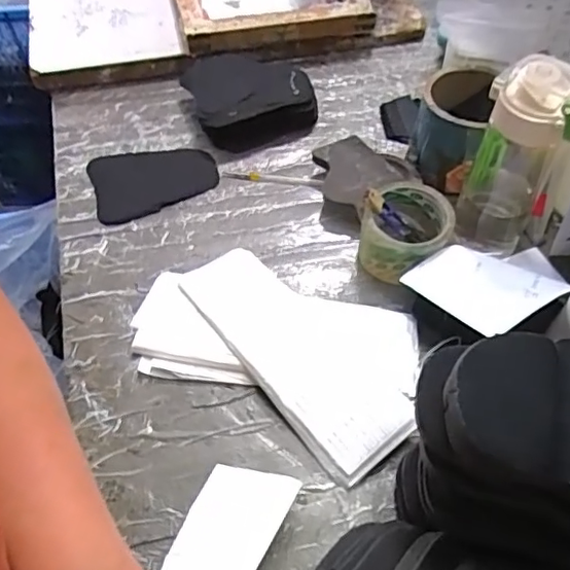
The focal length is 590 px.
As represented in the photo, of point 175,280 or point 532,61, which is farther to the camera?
point 175,280

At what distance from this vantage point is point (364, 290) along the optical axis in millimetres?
619

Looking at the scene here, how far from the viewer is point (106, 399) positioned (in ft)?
1.80

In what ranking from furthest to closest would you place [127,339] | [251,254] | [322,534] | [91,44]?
[91,44]
[251,254]
[127,339]
[322,534]

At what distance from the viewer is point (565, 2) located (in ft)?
2.17

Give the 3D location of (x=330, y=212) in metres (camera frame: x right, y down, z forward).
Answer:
(0.053, -0.083, 0.678)

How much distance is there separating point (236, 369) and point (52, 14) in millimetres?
619

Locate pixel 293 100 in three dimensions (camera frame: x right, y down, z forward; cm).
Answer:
(1.1, -22.8, 72.9)

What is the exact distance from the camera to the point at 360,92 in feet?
2.64

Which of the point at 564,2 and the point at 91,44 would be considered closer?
the point at 564,2

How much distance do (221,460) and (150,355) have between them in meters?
0.12

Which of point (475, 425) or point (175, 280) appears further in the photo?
point (175, 280)

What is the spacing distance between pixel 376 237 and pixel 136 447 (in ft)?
0.99

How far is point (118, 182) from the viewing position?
0.71 meters

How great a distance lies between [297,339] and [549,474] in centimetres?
28.3

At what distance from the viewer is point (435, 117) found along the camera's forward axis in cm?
64.0

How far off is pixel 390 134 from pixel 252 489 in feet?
1.57

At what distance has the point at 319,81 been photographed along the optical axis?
81.2cm

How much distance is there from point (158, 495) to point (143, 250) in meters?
0.27

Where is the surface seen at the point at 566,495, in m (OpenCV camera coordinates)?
(0.165, 0.124, 0.347)

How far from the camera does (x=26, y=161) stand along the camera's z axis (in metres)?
1.52

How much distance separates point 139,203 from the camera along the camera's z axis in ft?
2.26

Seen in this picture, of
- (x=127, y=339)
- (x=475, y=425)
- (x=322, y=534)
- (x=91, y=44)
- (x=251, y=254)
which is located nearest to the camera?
(x=475, y=425)
